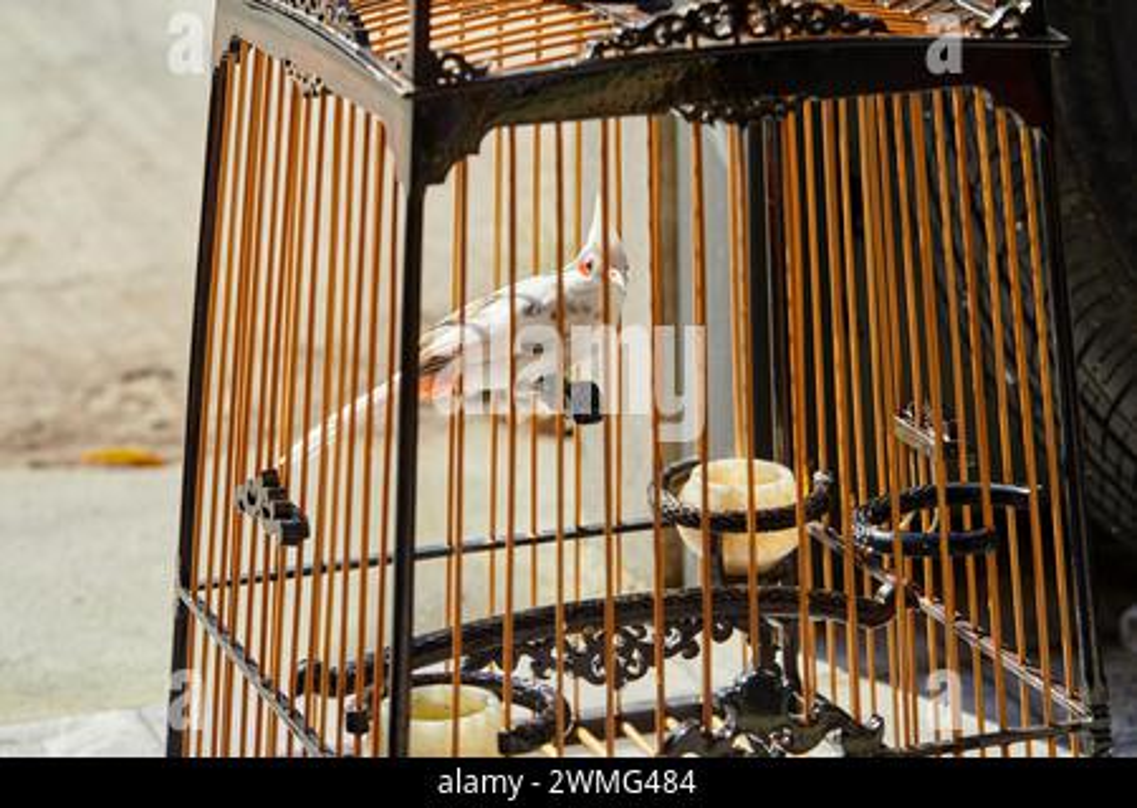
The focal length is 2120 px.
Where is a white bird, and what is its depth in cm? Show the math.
Pixel: (496, 337)
Opposite edges: (289, 458), (627, 268)
Span in pixels = √((627 - 289)² + (458 - 268)²) = 388 px
Actual span ≈ 18.5 cm
Distance = focal length · actual span / span in pixels = 2120 · 18.5 / 388 = 101.1 cm
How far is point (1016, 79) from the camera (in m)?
0.905
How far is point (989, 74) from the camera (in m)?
0.899
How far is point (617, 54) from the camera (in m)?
0.846
